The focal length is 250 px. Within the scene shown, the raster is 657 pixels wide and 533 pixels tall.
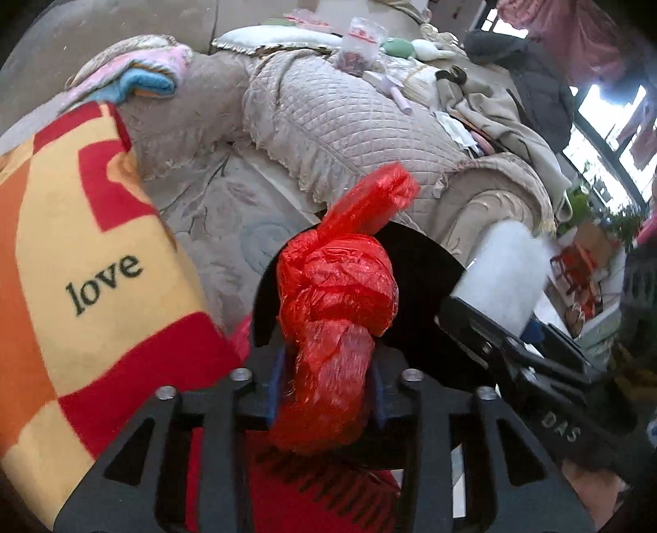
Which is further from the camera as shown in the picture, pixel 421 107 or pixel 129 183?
pixel 421 107

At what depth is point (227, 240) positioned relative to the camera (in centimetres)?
75.5

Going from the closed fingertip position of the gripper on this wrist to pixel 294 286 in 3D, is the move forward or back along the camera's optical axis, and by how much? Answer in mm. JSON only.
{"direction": "back", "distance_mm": 28}

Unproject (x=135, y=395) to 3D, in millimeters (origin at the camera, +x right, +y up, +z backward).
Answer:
(-94, -63, -87)

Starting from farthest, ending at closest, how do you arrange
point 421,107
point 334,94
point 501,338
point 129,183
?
point 421,107, point 334,94, point 129,183, point 501,338

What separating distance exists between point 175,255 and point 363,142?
1.985 feet

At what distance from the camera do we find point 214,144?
0.918 m

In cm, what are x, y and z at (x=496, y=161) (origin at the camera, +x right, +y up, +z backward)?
(35.7, 22.3, -40.6)

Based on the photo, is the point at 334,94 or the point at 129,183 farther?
the point at 334,94

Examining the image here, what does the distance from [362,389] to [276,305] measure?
8.6 centimetres

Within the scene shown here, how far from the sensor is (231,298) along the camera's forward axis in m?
0.662

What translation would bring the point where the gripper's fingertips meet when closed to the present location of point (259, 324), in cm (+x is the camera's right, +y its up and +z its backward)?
(-3.9, 0.1, -1.5)

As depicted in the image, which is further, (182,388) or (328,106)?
(328,106)

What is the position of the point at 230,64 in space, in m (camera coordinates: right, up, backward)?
(-0.396, 0.854, -0.750)

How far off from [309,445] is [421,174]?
1.977ft

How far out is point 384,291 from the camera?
9.7 cm

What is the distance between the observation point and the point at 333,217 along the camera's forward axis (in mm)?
119

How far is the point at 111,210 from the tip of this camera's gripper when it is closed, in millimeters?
177

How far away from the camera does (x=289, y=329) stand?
100 millimetres

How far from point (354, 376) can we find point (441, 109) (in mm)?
1011

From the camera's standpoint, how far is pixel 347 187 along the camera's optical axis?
713 mm

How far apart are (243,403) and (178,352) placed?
0.216ft

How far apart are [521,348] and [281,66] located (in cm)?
108.5

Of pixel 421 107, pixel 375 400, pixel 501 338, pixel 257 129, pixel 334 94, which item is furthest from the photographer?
pixel 257 129

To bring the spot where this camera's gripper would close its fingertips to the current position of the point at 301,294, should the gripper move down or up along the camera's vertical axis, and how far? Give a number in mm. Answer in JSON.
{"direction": "up", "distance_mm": 24}

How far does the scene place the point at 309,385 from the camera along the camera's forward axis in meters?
0.083

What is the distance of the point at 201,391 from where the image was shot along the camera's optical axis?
0.072 m
